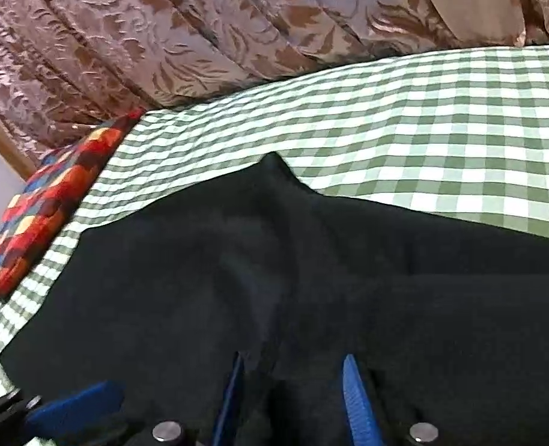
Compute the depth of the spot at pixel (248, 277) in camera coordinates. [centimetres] 20.3
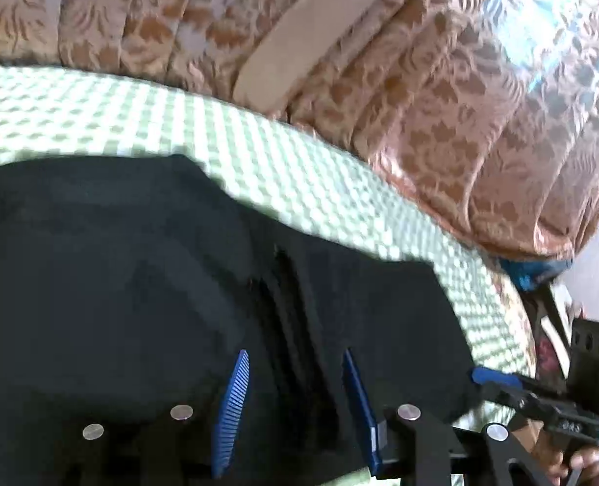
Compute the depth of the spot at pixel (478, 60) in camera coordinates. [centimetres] 41.3
